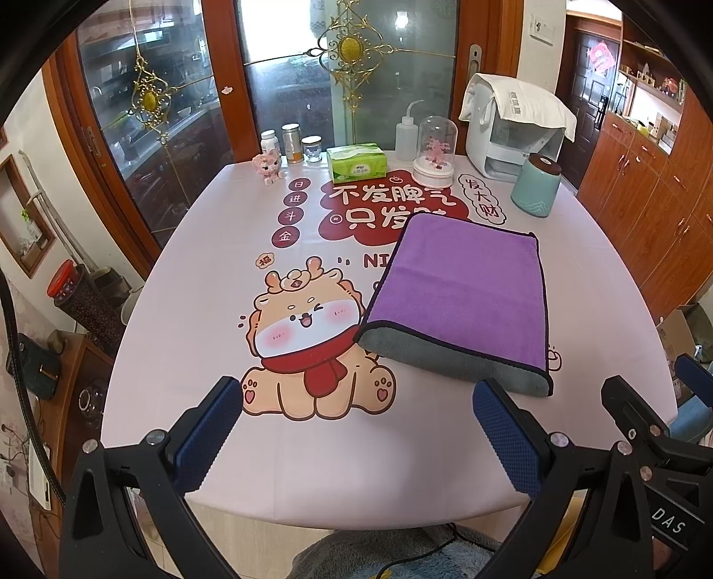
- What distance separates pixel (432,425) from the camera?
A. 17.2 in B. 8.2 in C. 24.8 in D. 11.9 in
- D. 11.9 in
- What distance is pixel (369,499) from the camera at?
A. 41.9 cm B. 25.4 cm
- B. 25.4 cm
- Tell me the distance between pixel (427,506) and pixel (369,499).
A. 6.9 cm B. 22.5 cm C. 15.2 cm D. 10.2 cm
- A. 6.9 cm
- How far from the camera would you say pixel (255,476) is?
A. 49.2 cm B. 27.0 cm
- B. 27.0 cm
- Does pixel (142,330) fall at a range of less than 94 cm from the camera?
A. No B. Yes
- B. Yes
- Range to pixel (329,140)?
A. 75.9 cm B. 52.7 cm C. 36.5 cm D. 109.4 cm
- A. 75.9 cm
